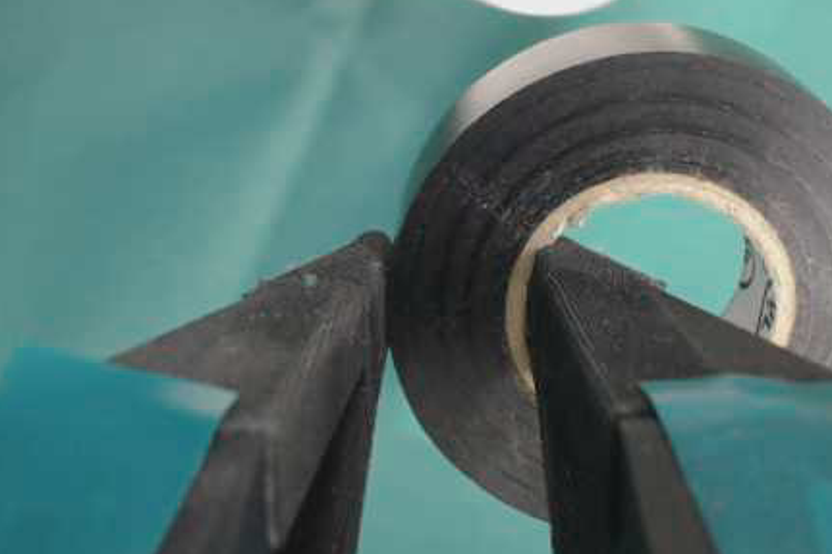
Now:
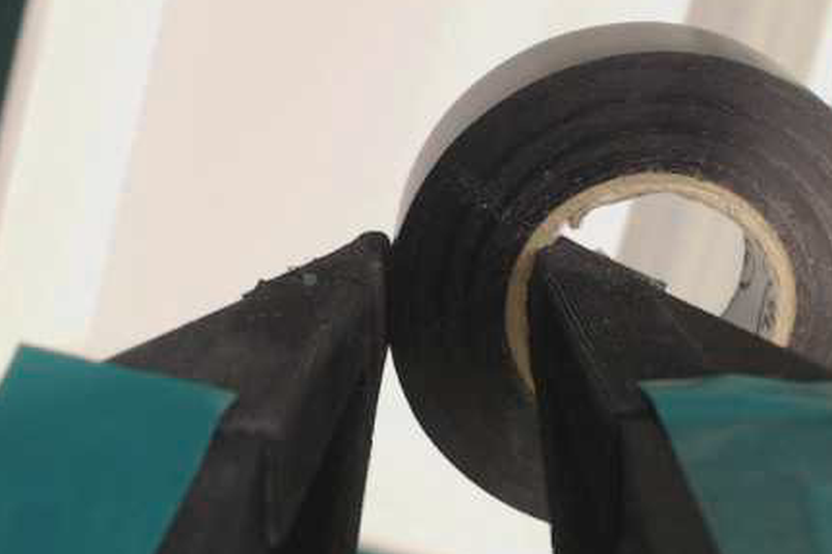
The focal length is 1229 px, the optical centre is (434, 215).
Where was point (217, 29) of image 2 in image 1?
out of view
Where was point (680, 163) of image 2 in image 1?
moved
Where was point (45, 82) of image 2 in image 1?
out of view
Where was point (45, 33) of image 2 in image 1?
out of view
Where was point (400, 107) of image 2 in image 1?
out of view
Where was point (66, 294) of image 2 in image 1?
out of view
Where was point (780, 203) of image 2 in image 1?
moved
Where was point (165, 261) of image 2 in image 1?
out of view
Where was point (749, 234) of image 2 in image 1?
moved
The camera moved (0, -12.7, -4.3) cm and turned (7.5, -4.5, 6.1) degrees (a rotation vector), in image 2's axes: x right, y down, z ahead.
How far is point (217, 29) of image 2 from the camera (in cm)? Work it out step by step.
Match in image 1: out of view, so can't triangulate
Estimated depth ~ 37.4 cm
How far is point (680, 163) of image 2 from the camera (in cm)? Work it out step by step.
Match in image 1: it moved, so can't triangulate
Estimated depth ~ 14.2 cm
